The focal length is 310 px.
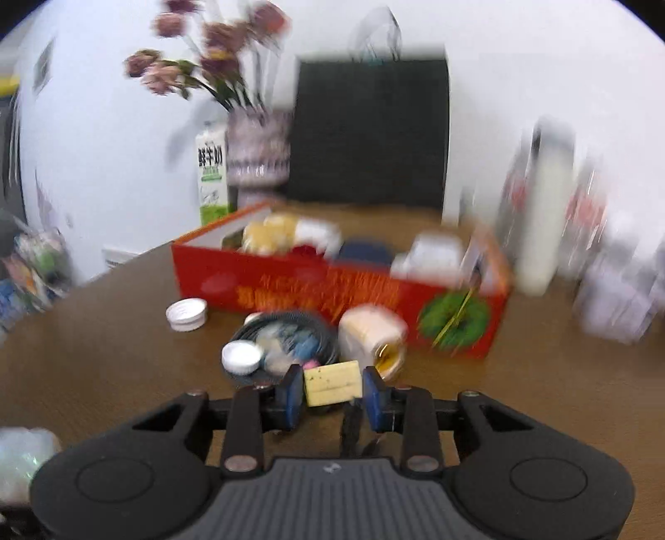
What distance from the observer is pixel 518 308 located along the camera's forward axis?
0.324m

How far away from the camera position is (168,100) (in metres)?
0.620

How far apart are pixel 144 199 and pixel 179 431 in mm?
993

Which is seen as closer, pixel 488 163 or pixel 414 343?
pixel 414 343

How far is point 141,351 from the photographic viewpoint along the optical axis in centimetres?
24.0

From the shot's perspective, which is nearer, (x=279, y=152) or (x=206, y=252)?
(x=206, y=252)

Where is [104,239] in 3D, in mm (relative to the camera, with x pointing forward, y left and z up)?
(997, 937, 257)

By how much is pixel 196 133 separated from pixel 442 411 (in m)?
0.802

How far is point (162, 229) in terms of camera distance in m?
0.819

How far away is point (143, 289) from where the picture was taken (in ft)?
1.150

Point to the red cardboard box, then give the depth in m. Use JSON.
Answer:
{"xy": [332, 290], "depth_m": 0.248}

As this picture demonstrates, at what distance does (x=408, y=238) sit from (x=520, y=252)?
0.168m

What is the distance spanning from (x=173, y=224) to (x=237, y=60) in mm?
556

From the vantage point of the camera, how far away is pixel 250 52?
0.363 meters

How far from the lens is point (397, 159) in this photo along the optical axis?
406mm

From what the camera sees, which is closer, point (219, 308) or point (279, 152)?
point (219, 308)

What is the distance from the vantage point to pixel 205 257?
274mm

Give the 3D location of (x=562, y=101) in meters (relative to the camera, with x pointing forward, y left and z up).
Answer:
(0.330, -0.390, 0.340)

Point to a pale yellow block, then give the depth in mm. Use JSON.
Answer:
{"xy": [332, 381], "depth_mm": 130}
